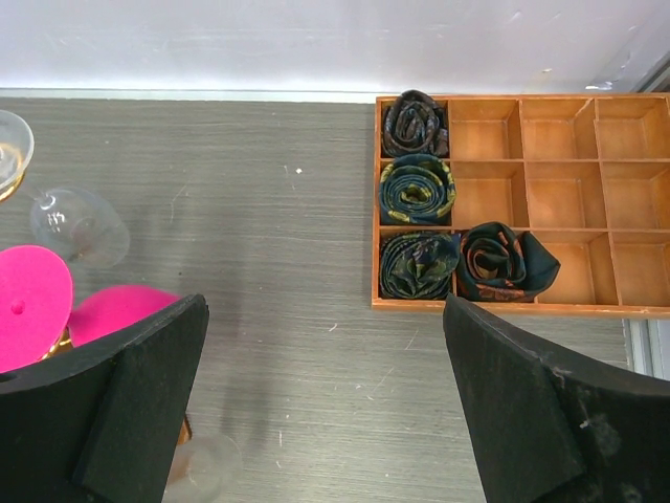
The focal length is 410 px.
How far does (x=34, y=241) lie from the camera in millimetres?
550

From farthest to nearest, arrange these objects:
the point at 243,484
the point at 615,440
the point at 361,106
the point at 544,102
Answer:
the point at 361,106
the point at 544,102
the point at 243,484
the point at 615,440

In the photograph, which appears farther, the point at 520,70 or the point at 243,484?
the point at 520,70

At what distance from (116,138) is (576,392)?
2.124 feet

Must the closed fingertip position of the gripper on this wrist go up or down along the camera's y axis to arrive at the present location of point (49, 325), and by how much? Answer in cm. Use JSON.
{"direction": "down", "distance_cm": 2.2}

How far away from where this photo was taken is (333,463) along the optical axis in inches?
17.67

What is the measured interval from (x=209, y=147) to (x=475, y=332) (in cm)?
52.2

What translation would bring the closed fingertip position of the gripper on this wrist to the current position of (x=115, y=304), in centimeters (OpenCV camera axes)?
(-16.2, 1.9, 16.5)

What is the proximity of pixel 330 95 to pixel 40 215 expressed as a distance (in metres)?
0.38

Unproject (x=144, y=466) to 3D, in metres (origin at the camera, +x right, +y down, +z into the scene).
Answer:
(-0.046, 0.053, 0.102)

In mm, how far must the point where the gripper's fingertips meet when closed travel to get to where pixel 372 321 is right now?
346

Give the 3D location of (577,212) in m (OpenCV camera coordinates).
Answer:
(0.301, -0.053, 0.495)

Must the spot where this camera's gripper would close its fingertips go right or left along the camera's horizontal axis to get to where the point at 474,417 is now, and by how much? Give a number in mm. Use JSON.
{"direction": "right", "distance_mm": 44}

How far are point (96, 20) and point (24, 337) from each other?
441 millimetres

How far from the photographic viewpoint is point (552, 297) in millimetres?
469

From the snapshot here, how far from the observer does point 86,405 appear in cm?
7.7

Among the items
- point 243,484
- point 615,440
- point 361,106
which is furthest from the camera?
point 361,106

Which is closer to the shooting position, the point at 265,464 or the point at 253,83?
the point at 265,464

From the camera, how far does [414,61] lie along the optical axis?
519 mm

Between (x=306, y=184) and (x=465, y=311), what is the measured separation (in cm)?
43.2

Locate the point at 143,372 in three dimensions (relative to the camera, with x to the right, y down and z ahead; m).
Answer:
(-0.046, 0.029, 0.100)

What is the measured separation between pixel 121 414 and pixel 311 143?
501 mm

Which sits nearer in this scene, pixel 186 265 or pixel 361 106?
pixel 186 265

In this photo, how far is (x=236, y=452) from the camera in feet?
1.51

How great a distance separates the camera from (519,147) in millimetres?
485

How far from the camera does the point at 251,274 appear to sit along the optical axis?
513mm

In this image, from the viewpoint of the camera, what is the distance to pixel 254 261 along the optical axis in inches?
20.35
